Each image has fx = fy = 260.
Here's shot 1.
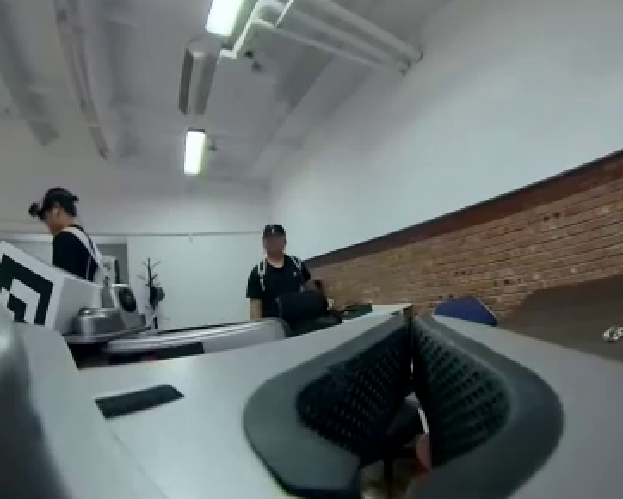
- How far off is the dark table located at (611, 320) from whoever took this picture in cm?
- 56 cm
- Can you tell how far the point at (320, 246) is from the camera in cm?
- 377 cm
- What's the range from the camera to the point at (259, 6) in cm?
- 138 cm
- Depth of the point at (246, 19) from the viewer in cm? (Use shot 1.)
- 163 cm
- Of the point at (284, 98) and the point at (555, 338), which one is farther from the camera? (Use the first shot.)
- The point at (284, 98)
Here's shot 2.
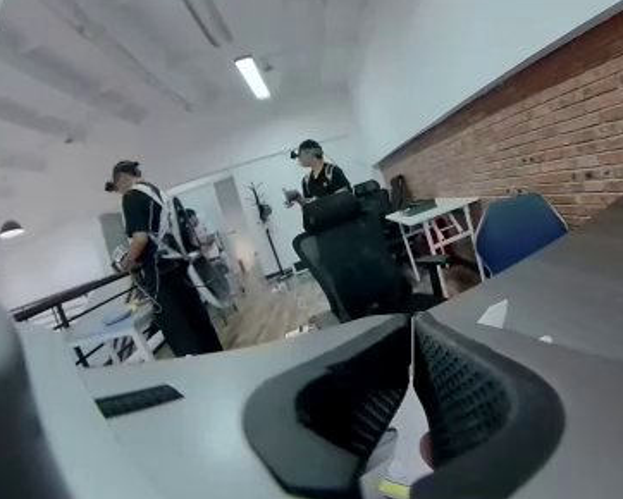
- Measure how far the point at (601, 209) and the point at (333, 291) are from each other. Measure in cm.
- 145 cm
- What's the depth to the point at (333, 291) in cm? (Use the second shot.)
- 146 cm
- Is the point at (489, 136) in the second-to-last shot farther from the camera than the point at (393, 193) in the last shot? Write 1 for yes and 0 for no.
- 0
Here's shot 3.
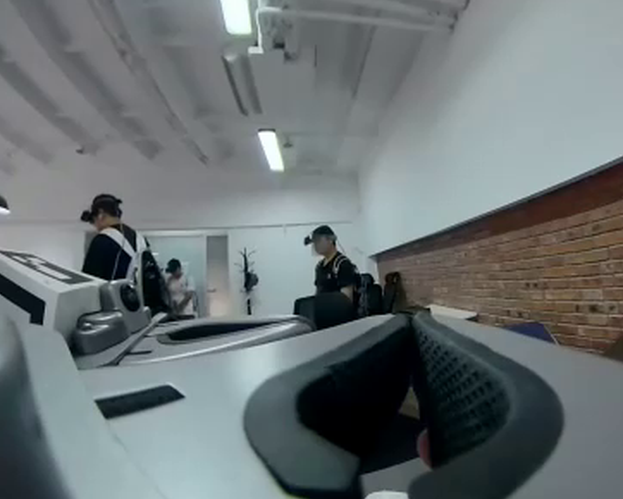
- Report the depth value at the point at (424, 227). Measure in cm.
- 233 cm
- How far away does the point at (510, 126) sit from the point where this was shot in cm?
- 100 cm
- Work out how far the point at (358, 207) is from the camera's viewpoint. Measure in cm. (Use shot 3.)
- 527 cm
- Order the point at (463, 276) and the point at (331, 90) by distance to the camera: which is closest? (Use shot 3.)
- The point at (463, 276)
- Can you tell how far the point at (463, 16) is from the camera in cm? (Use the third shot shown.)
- 113 cm
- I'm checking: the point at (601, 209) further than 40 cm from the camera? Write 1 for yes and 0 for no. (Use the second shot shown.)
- 1
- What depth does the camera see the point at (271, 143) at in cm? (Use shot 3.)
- 360 cm
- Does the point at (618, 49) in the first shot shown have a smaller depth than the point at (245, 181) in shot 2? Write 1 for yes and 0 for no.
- 1
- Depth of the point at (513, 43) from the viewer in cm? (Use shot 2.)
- 70 cm
